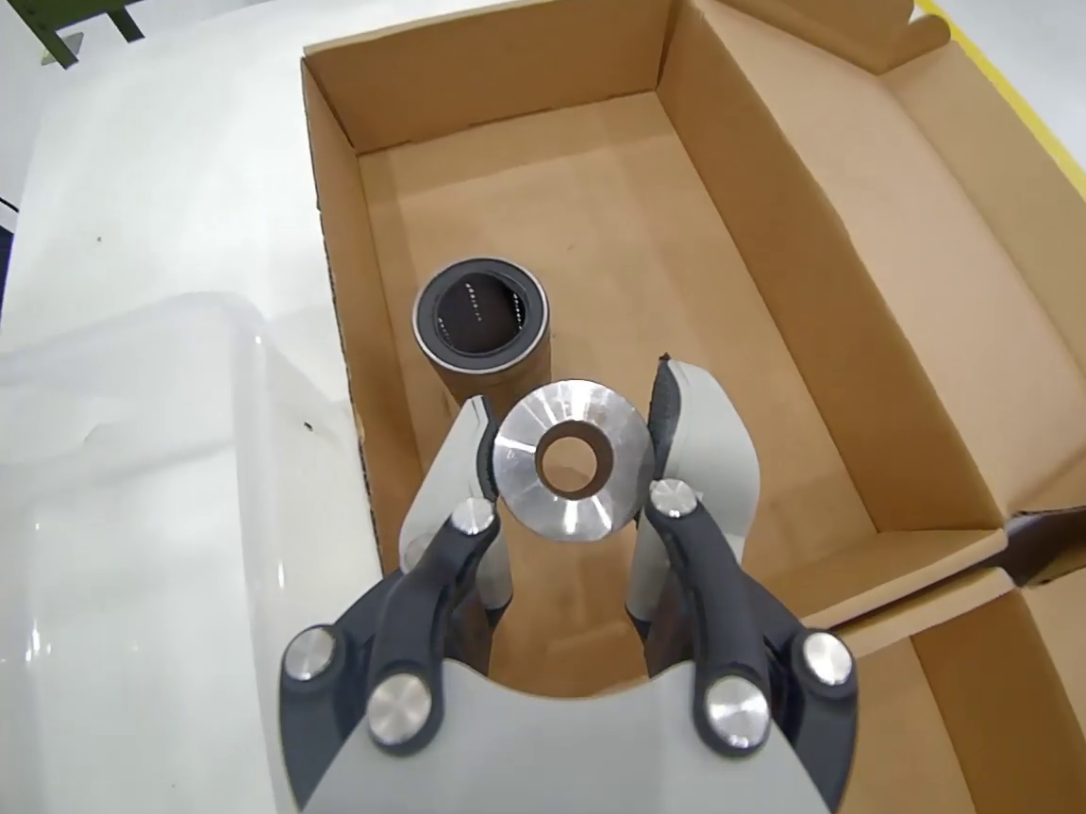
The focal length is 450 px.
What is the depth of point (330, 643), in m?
0.069
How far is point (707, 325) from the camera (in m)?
0.244
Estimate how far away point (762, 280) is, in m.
0.246
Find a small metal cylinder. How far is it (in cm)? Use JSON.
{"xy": [479, 319], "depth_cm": 18.4}
